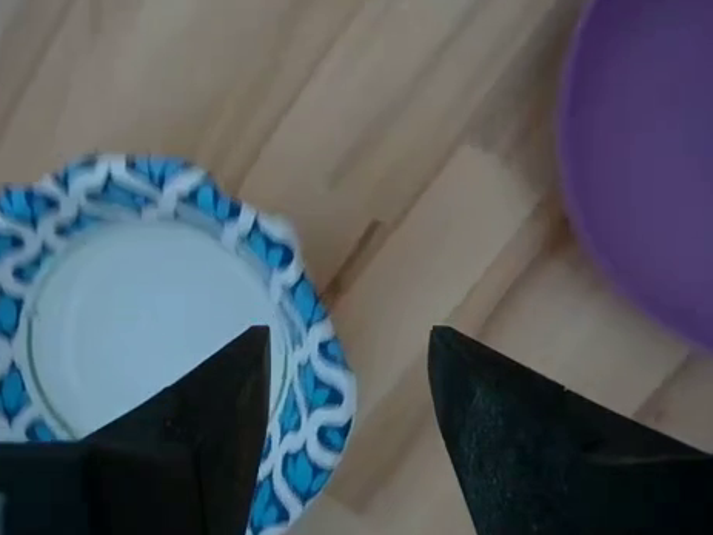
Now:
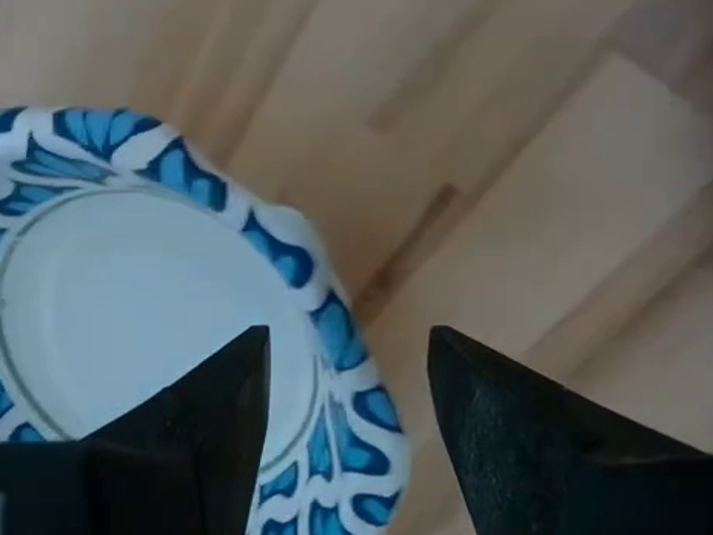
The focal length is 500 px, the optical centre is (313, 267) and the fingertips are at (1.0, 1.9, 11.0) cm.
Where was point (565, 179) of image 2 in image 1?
[447, 215]
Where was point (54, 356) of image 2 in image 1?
[70, 360]
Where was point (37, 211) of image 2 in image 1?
[83, 238]
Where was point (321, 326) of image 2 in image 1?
[296, 296]
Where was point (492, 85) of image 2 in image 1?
[401, 156]
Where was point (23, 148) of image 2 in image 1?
[101, 179]
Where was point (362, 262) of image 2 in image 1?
[318, 273]
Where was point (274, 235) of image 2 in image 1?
[269, 235]
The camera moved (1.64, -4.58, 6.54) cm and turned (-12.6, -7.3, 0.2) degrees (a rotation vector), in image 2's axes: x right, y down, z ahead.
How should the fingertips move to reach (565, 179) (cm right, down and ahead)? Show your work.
Match in image 1: (447, 215)
Lens distortion: small
Without the rotation = (447, 215) rotated by (12.6, 7.3, -0.2) degrees = (527, 93)
Parallax in y = 93 - 179 = -86 px
Pixels from centre = 93 - 267 = -174 px
Depth = (focal length × move down - pixels from centre × move ahead) / parallax = (500 × (-4.58) - (-174) × 6.54) / (-86) = (-2290 - (-1137.96)) / (-86) = -1152.04 / (-86) = 13.4 cm
Right of the camera = (x - centre x) × depth / focal length = (565 - 313) × 13.4 / 500 = 6.8 cm
Down from the camera = (y - centre y) × depth / focal length = (179 - 267) × 13.4 / 500 = -2.4 cm
Offset = (right, down, depth) - fingertips = (6.8, -2.4, 13.4) - (1.0, 1.9, 11.0) = (5.8, -4.3, 2.4) cm
Would closing now pinch that exact spot? no
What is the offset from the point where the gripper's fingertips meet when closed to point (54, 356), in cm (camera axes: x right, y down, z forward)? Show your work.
Match in image 1: (70, 360)
Lens distortion: small
Without the rotation = (70, 360) rotated by (12.6, 7.3, -0.2) degrees = (148, 248)
Parallax in y = 248 - 356 = -108 px
Pixels from centre = 248 - 267 = -19 px
Depth = (focal length × move down - pixels from centre × move ahead) / parallax = (500 × (-4.58) - (-19) × 6.54) / (-108) = (-2290 - (-124.26)) / (-108) = -2165.74 / (-108) = 20.1 cm
Right of the camera = (x - centre x) × depth / focal length = (54 - 313) × 20.1 / 500 = -10.4 cm
Down from the camera = (y - centre y) × depth / focal length = (356 - 267) × 20.1 / 500 = 3.6 cm
Offset = (right, down, depth) - fingertips = (-10.4, 3.6, 20.1) - (1.0, 1.9, 11.0) = (-11.4, 1.7, 9.1) cm
Would closing now pinch that exact spot? no
